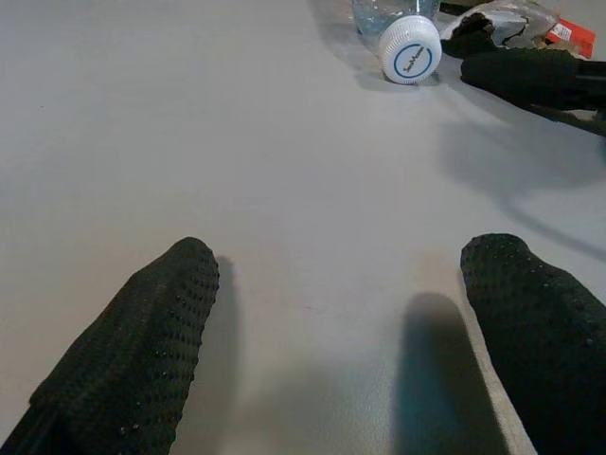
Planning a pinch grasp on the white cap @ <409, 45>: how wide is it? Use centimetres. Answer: Approximately 2.9 centimetres
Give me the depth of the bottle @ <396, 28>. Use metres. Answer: Approximately 0.182 metres
